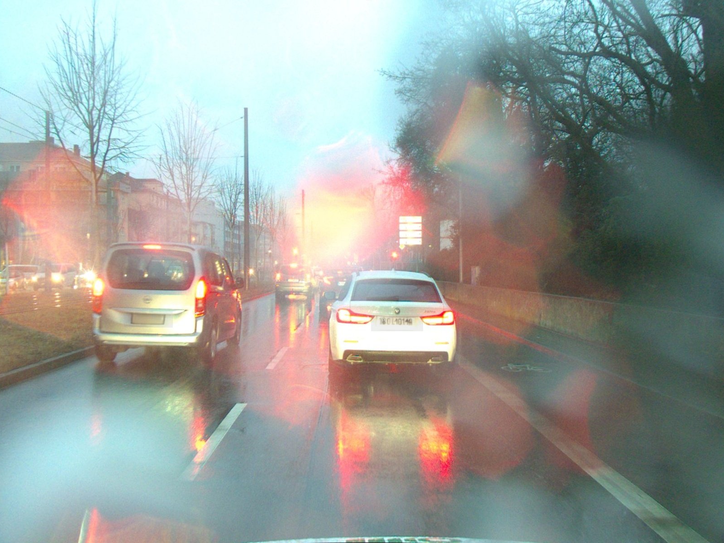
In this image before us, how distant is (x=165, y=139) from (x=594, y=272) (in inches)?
631

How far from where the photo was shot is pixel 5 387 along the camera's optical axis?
350 inches

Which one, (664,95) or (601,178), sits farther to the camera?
(601,178)

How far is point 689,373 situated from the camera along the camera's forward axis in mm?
10236

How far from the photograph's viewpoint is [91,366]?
1027cm

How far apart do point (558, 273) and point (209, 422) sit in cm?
1364

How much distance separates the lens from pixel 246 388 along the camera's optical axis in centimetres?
1030

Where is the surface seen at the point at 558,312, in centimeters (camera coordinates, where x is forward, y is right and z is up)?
(1686, 454, -91)

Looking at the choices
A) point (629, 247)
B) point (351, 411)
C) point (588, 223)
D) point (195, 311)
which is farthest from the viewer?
point (588, 223)

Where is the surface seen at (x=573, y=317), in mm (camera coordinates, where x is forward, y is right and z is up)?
(15706, 4558, -948)

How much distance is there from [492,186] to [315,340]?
68.0ft

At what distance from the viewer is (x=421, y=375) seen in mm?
9708

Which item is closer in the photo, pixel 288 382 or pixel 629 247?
pixel 288 382

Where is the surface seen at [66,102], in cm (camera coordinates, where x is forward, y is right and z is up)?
(1620, -654, 357)

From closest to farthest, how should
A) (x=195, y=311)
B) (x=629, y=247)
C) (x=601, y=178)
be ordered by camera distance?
(x=195, y=311) < (x=629, y=247) < (x=601, y=178)

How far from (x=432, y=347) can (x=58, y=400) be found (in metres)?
5.09

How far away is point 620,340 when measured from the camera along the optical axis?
513 inches

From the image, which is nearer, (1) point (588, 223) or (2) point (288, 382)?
(2) point (288, 382)

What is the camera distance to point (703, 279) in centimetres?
1242

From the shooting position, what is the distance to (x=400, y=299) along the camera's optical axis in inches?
387

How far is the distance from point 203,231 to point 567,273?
13.1 metres

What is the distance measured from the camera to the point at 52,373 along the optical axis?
33.2 ft

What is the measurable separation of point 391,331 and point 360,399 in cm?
95
